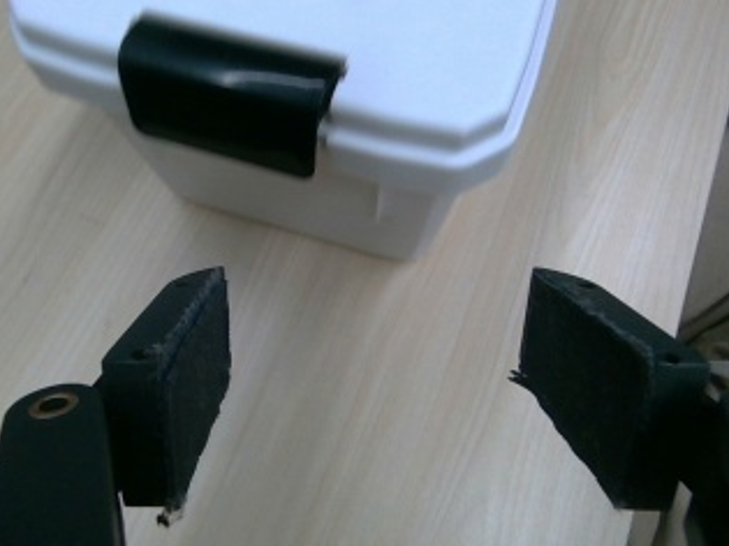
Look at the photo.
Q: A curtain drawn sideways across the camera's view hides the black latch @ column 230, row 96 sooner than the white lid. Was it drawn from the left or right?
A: left
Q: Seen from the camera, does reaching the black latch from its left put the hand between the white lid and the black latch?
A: no
